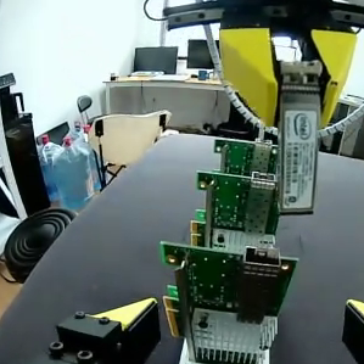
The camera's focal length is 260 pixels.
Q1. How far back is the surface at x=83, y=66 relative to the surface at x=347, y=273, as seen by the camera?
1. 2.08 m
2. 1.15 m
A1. 1

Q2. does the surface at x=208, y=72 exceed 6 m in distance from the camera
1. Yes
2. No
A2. 2

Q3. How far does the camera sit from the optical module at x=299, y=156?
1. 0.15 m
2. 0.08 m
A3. 2

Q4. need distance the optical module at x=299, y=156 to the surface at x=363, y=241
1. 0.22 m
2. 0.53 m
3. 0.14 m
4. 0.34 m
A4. 4

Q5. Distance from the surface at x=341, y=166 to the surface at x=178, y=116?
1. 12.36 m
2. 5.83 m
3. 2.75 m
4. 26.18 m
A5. 3

